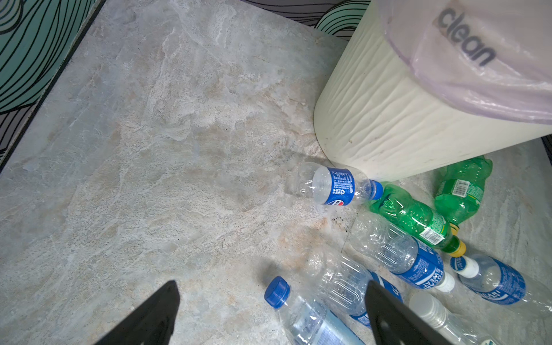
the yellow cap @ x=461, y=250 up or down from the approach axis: down
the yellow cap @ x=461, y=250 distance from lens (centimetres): 31.8
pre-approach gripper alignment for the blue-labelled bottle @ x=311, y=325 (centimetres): 4.8 to the right; 15.8 down
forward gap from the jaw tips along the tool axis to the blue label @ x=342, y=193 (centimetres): 18.5
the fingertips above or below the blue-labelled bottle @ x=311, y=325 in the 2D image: above
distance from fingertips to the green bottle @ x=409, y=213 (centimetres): 30.4
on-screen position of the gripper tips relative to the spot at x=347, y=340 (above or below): above
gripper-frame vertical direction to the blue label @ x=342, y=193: down
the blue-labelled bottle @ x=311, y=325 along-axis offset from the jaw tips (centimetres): 6.8
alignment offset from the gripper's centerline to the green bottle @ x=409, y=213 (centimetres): 22.1 to the right; 9.7 down
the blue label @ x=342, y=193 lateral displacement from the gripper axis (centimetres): 10.8 to the right
